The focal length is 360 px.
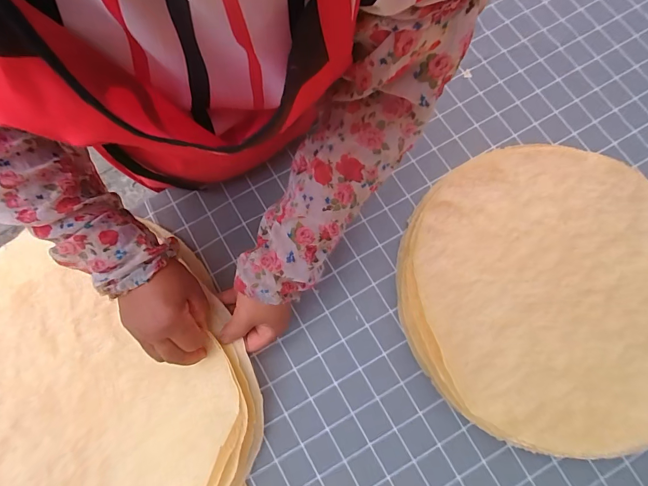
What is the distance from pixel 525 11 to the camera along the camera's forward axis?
0.533 metres

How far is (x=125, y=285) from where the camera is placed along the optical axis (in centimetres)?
34.9

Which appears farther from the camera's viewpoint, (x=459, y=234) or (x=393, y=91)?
(x=459, y=234)

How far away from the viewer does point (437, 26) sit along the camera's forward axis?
0.232 metres

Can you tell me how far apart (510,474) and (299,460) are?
245 mm

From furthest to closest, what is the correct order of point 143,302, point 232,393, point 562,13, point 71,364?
point 562,13 → point 71,364 → point 232,393 → point 143,302

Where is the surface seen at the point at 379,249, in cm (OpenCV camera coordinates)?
(7.3, 0.8, 47.3)

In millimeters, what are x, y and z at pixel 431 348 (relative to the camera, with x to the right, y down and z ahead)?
(122, 120, 410)

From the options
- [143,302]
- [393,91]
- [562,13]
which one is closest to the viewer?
[393,91]

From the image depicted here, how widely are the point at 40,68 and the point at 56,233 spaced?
7.12 inches

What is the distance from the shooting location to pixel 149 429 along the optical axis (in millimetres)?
421

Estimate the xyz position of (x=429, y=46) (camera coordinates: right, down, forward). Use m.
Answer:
(0.072, -0.134, 0.248)

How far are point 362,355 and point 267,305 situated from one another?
147 millimetres

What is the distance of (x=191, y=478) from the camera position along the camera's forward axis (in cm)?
39.2

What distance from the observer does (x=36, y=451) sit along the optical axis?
418mm

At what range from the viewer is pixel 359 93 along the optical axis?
280 millimetres

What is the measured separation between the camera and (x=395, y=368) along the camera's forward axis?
0.441 m

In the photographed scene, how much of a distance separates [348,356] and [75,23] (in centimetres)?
39.7

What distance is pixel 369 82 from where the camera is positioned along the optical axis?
0.867 feet

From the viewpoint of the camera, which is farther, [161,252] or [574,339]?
[574,339]

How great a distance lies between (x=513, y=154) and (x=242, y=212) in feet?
1.197

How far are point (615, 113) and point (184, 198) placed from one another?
1.973ft

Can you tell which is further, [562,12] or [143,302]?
[562,12]
